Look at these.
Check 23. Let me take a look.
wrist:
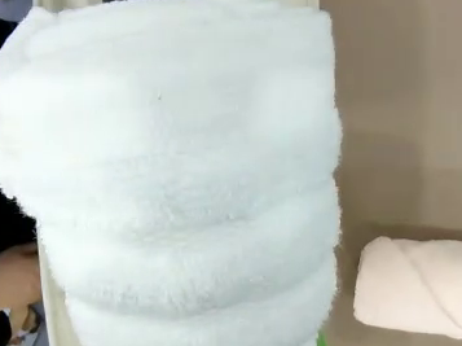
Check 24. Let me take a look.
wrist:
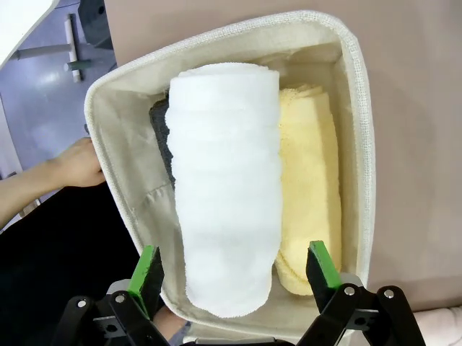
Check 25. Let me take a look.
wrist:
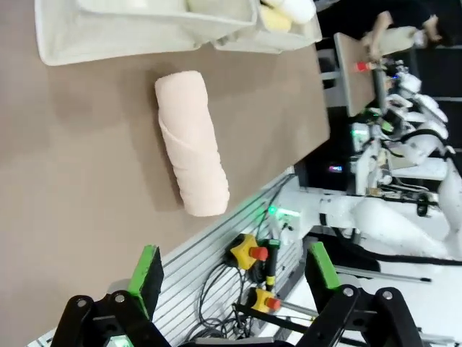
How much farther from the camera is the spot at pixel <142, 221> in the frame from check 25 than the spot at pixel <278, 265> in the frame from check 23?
284 mm

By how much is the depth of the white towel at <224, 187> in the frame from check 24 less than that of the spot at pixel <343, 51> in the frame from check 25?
1374 mm

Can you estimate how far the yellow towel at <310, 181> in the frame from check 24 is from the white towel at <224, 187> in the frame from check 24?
93 mm

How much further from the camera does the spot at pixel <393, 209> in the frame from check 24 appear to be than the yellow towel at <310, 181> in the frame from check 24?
41 mm

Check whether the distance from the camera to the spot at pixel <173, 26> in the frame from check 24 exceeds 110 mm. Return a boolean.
True

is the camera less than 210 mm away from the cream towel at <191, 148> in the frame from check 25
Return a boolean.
False

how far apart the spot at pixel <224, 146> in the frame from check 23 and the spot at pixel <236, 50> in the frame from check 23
15 mm

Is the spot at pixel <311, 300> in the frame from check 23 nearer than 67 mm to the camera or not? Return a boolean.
False

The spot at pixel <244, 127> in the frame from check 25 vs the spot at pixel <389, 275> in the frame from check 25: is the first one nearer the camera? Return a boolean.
True

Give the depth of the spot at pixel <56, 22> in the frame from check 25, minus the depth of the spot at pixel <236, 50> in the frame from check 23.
136 mm

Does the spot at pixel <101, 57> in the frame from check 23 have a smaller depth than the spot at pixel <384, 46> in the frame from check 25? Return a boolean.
True

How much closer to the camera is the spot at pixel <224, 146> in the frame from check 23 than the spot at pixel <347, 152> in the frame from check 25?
1621 mm

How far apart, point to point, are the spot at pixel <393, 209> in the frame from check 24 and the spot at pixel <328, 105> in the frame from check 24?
147 mm

